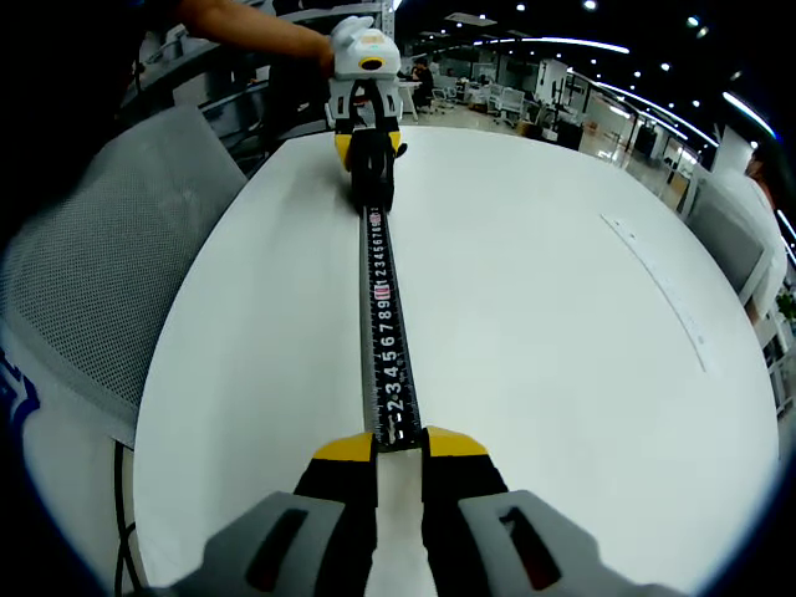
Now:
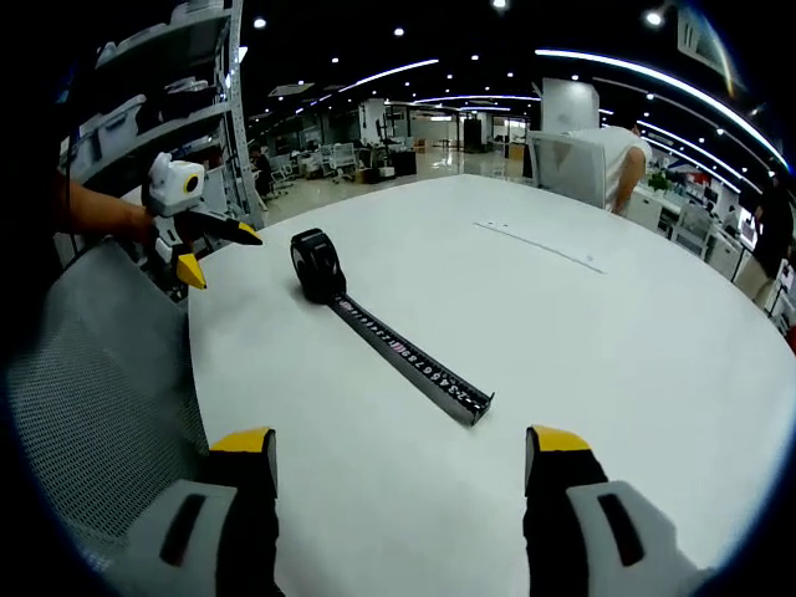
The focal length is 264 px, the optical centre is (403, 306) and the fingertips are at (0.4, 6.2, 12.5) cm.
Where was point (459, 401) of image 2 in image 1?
[384, 409]
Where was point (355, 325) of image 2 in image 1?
[363, 242]
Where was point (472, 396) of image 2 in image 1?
[406, 415]
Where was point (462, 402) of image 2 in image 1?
[386, 412]
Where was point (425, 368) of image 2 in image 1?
[387, 337]
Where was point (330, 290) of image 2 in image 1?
[372, 198]
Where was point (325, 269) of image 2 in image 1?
[374, 171]
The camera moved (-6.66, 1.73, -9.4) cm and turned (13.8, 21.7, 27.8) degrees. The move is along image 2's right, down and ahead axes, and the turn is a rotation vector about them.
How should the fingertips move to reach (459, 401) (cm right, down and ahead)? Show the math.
Same point in image 1: (384, 409)
Lens distortion: small
With the camera's turn undone = (384, 409) rotated by (-13.8, -21.7, -27.8) degrees = (351, 524)
Parallax in y = 524 - 401 = 123 px
Pixels from centre = 524 - 306 = 218 px
Depth = (focal length * move down - pixels from centre * move ahead) / parallax = (264 * 1.73 - 218 * (-9.4)) / 123 = (456.72 - (-2049.2)) / 123 = 2505.92 / 123 = 20.4 cm
Right of the camera: about 4.6 cm
Down from the camera: about 7.8 cm
From the fingertips = (right, down, depth) - fingertips = (4.6, 7.8, 20.4) - (0.4, 6.2, 12.5) = (4.2, 1.6, 7.9) cm
Is that point where the fingertips would close? no
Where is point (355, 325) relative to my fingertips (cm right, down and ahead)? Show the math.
Same point in image 1: (363, 242)
Lens distortion: small
With the camera's turn undone = (363, 242) rotated by (-13.8, -21.7, -27.8) degrees = (240, 356)
Parallax in x = 240 - 355 = -115 px
Pixels from centre = 240 - 403 = -163 px
Depth = (focal length * move right - pixels from centre * move ahead) / parallax = (264 * (-6.66) - (-163) * (-9.4)) / (-115) = (-1758.24 - 1532.2) / (-115) = -3290.44 / (-115) = 28.6 cm
Right of the camera = (x - centre x) * depth / focal length = (355 - 403) * 28.6 / 264 = -5.2 cm
Down from the camera = (y - centre y) * depth / focal length = (325 - 306) * 28.6 / 264 = 2.1 cm
From the fingertips = (right, down, depth) - fingertips = (-5.2, 2.1, 28.6) - (0.4, 6.2, 12.5) = (-5.6, -4.1, 16.1) cm
Is that point where the fingertips would close? no
